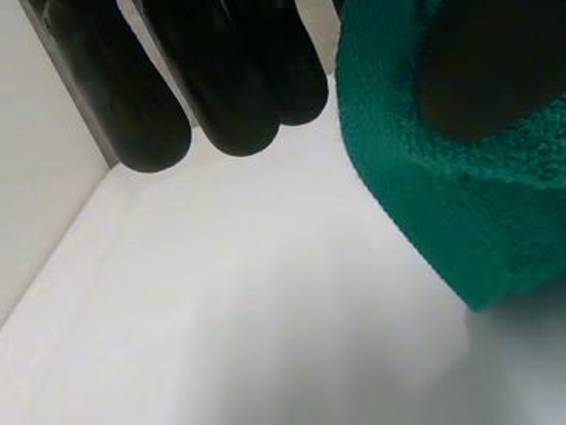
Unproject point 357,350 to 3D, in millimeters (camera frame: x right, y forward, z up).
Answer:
(29, 240, -53)

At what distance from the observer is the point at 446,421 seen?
0.628 ft

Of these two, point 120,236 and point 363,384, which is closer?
point 363,384

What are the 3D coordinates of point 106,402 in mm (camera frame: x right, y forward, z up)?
(-79, 285, -86)

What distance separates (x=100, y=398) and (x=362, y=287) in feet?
0.429

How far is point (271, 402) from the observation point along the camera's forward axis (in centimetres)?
23.6

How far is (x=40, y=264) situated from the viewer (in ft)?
1.585

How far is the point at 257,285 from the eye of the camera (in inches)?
12.49

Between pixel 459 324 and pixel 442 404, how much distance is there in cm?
3.8

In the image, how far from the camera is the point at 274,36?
13.1cm

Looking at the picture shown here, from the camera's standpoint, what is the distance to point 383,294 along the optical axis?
26.4cm

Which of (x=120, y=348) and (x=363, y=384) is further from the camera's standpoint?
(x=120, y=348)

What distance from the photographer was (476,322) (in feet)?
0.733

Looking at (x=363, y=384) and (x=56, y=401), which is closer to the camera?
(x=363, y=384)

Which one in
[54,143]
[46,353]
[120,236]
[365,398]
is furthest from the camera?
[54,143]

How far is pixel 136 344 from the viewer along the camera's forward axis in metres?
0.319

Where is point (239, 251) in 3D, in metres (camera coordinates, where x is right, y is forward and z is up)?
(-0.025, 0.361, -0.023)

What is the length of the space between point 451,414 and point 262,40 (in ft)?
0.432

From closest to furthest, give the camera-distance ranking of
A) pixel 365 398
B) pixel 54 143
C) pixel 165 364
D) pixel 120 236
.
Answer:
pixel 365 398
pixel 165 364
pixel 120 236
pixel 54 143

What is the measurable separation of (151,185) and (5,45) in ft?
0.621

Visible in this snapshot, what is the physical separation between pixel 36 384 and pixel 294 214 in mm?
168

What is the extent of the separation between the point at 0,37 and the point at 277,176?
0.306 m

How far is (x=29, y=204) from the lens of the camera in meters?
0.503
